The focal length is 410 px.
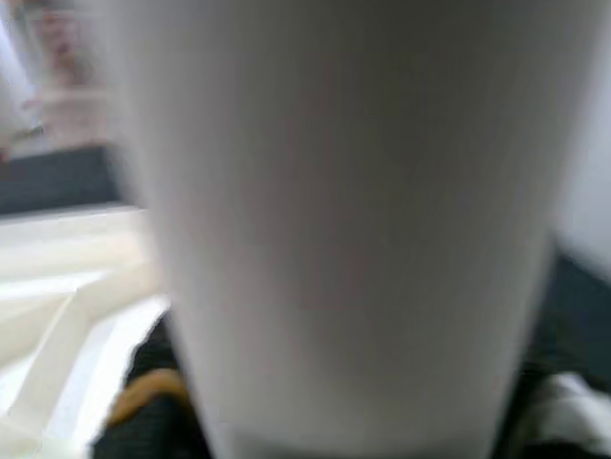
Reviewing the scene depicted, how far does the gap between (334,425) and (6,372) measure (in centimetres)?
29.2

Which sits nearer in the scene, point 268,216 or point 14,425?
point 268,216

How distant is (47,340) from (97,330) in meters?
0.036

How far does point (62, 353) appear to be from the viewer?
0.262m

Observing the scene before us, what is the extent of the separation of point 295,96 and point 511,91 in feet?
0.066

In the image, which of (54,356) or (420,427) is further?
(54,356)

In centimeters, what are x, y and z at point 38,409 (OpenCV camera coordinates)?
(-15.4, 10.4, 23.3)

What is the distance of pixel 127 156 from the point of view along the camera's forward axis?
5.1 cm

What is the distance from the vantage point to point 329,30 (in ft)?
0.116

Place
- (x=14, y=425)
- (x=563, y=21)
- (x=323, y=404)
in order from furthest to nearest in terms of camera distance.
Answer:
(x=14, y=425), (x=323, y=404), (x=563, y=21)

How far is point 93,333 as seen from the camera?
0.944 feet

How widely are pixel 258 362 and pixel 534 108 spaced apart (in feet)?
0.146

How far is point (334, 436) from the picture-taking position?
0.200ft

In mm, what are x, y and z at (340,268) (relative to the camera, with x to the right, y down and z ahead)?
(4, 4, 46)

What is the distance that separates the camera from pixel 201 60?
0.125 feet

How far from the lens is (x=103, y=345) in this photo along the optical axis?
0.909ft

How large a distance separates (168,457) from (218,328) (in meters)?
0.025

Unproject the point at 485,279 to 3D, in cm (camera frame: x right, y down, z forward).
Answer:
(2.2, 0.6, 4.9)

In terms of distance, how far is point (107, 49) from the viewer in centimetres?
4.3

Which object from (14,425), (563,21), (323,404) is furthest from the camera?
(14,425)

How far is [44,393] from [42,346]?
2.8cm

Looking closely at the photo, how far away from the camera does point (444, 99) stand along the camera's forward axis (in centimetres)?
3.7

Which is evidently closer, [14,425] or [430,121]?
[430,121]
